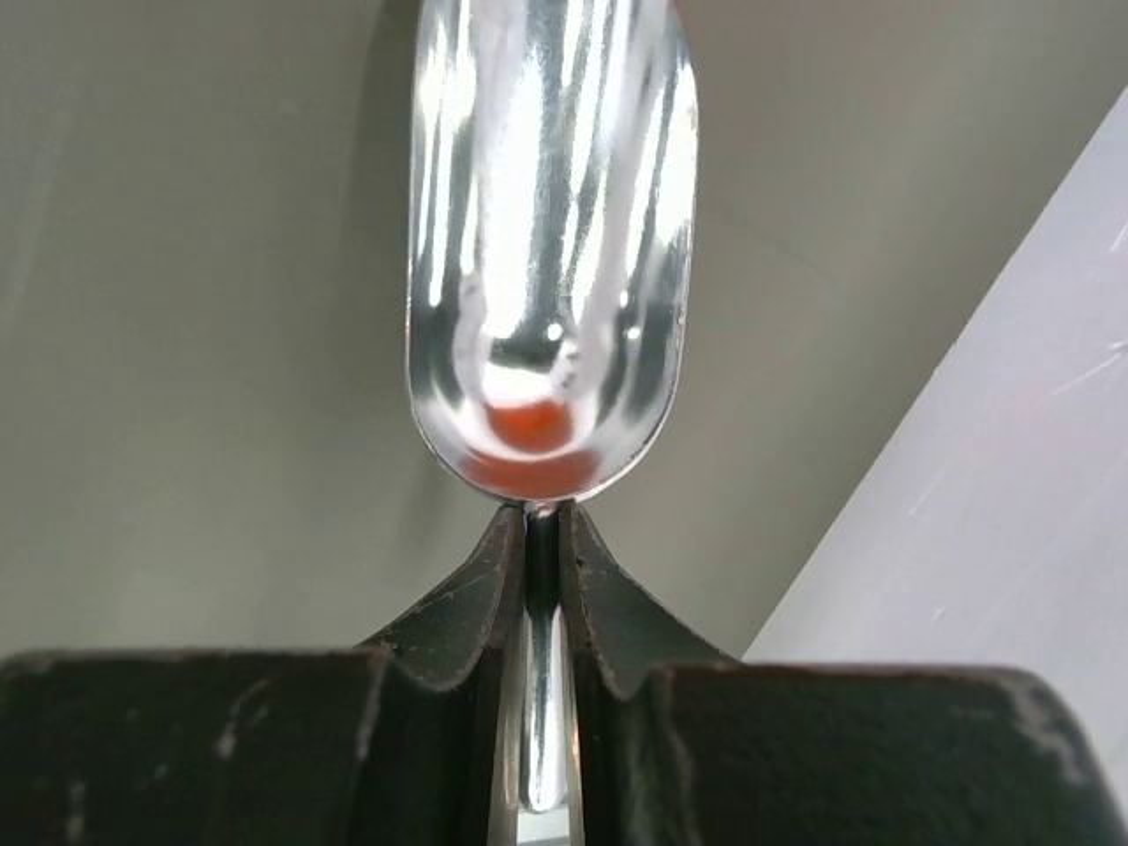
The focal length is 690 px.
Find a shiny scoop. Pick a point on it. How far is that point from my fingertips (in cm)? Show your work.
Where the fingertips would meet: at (546, 523), depth: about 14.9 cm
Shiny scoop: at (554, 136), depth: about 13.1 cm
Forward = object depth - fingertip depth = 13.1 - 14.9 = -1.8 cm
Right of the fingertips: about 0.2 cm
Down from the fingertips: about -7.6 cm
Straight-line distance = sqrt(forward^2 + right^2 + down^2) = sqrt((-1.8)^2 + 0.2^2 + (-7.6)^2) = 7.8 cm
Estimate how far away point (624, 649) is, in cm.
7.6
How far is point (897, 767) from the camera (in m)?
0.030
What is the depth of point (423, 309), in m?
0.136
